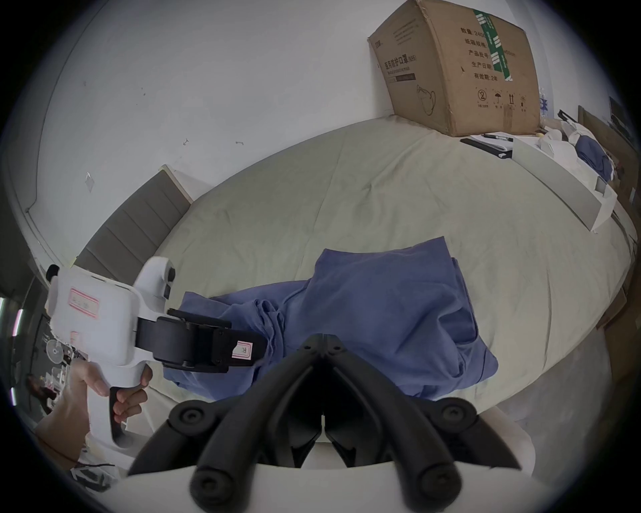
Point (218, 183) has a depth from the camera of one thousand one hundred thirty-nine millimetres.
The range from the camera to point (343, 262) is two hundred thirty-seven millimetres.
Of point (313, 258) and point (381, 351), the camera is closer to point (381, 351).
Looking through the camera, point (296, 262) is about two hundred ninety millimetres away.
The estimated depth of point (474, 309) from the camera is one hundred fifty-one millimetres.
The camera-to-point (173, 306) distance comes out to three hundred fifty-two millimetres.
